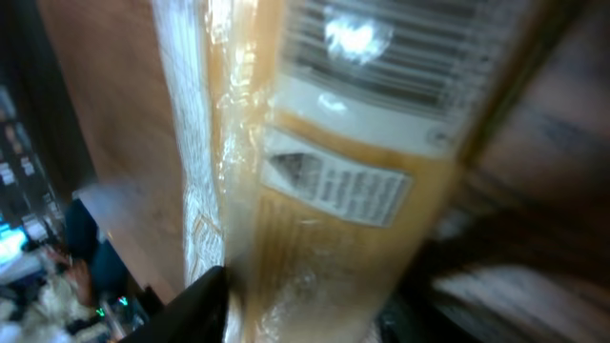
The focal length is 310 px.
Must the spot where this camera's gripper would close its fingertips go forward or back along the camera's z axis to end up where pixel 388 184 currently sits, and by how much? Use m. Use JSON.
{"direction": "back", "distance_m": 0.024}

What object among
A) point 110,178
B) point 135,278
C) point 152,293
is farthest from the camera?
point 135,278

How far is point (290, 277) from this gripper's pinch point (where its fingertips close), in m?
0.013

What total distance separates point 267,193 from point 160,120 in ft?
0.406

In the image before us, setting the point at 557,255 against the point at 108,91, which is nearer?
the point at 557,255

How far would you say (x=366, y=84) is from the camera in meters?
0.064

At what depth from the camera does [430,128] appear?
0.213 ft

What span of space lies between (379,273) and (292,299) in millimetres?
25

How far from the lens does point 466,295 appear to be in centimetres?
8.0

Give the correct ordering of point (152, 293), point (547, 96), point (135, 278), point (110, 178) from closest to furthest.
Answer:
1. point (547, 96)
2. point (110, 178)
3. point (152, 293)
4. point (135, 278)

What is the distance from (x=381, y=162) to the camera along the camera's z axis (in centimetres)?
6.9

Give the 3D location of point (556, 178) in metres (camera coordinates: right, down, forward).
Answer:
(0.048, 0.002, 0.058)

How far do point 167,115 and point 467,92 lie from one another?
151 mm

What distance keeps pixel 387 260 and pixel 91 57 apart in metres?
0.253

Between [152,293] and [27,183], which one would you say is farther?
[152,293]

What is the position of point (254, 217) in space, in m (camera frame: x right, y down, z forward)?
(-0.013, 0.013, 0.087)

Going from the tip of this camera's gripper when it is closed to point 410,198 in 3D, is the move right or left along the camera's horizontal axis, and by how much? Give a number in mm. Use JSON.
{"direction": "right", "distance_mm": 26}

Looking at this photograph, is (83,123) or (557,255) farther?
(83,123)

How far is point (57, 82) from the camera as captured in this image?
31.4 centimetres

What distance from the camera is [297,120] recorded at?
73mm

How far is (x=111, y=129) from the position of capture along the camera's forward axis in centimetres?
25.6

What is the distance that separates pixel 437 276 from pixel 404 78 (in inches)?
2.19

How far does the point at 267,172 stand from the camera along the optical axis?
81mm

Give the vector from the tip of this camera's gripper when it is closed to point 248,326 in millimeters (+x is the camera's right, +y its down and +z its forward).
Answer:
(-17, 14, 2)

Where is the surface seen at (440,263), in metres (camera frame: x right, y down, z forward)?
(0.037, 0.025, 0.083)

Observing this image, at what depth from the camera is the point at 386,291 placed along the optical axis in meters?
0.084

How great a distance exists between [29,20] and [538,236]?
398mm
